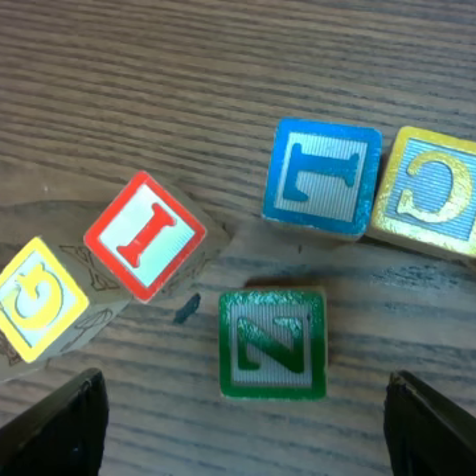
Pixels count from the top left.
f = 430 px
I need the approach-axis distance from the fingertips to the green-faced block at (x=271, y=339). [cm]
2.4 cm

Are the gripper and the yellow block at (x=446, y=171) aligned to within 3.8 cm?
No

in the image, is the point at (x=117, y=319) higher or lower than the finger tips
Higher

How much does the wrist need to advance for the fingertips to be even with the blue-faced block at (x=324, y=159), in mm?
45 mm

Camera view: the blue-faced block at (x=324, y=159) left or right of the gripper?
Right

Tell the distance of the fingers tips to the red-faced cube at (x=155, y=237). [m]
0.054 m

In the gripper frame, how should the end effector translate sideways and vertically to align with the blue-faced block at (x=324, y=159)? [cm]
Right by 2.2 cm and up by 4.1 cm

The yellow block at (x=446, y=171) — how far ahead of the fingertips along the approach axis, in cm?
3.7 cm

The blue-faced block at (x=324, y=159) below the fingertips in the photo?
No

